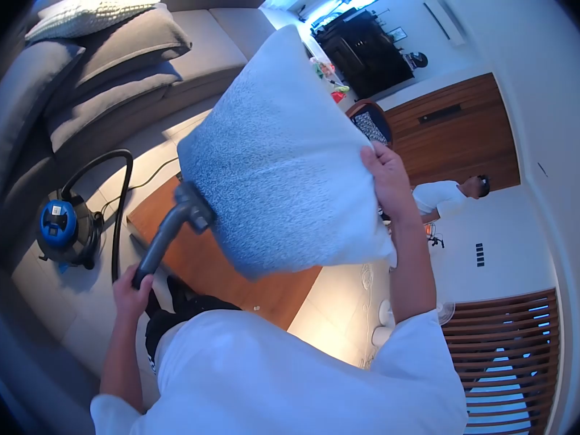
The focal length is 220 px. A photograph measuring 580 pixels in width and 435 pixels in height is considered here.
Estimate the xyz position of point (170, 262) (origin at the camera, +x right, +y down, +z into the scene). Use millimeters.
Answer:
(-503, 184, 825)

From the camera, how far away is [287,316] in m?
1.167

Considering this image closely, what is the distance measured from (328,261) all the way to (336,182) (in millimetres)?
130

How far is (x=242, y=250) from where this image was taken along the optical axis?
17.06 inches

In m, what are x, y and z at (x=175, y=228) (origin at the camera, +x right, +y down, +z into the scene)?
(-0.223, 0.020, 0.392)

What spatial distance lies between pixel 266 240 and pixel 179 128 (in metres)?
1.416

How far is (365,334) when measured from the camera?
2.251 m

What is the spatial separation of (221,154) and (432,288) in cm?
46.1

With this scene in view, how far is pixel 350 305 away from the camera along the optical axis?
2202 mm

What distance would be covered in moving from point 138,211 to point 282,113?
0.793 m

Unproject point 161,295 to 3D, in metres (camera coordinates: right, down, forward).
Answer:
(-0.742, 0.440, 1.067)

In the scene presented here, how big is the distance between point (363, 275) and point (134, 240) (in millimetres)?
2359

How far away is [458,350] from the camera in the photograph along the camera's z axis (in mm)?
2023

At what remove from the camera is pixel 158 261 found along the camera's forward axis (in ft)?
1.245

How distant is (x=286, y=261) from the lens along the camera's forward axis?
1.305ft

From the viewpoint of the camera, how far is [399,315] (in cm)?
36.1

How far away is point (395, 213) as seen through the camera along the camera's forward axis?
32.4 cm

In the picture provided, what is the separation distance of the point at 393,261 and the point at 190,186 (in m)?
0.413
